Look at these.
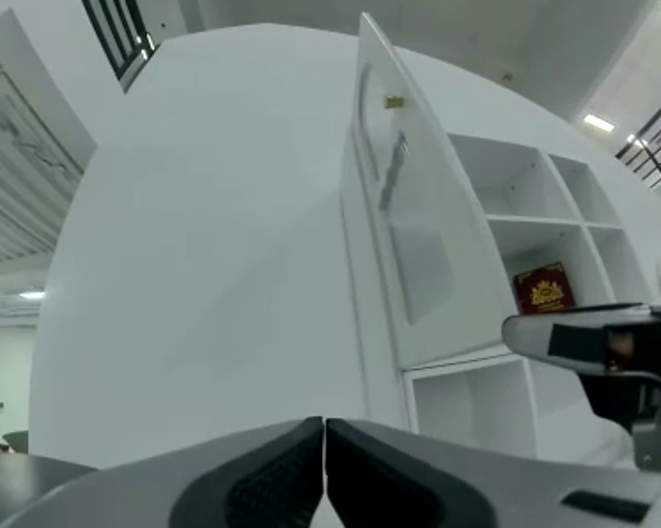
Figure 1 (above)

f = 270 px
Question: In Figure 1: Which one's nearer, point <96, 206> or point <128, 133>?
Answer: Point <96, 206>, I think.

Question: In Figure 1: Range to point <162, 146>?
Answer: Depth: 40.6 inches.

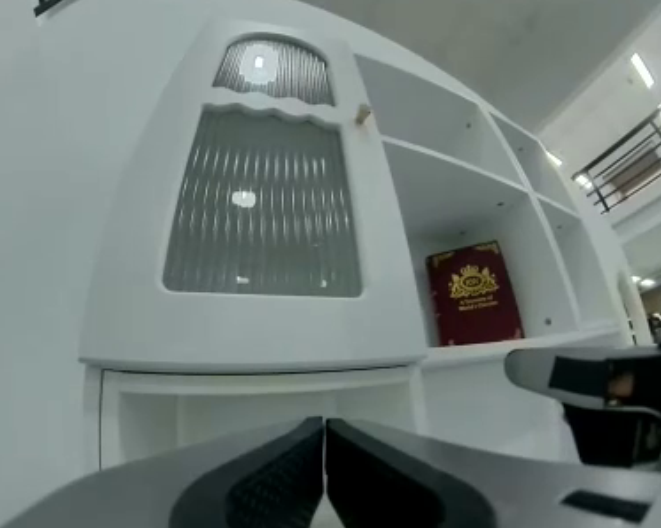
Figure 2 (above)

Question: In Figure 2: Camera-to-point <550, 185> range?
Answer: Looks like 27.5 inches.

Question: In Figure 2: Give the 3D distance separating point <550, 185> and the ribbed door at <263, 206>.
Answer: Approximately 35.2 inches.

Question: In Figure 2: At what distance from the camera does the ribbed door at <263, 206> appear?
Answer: Estimated at 10.3 inches.

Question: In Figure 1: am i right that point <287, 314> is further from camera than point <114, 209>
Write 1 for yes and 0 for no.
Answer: 0

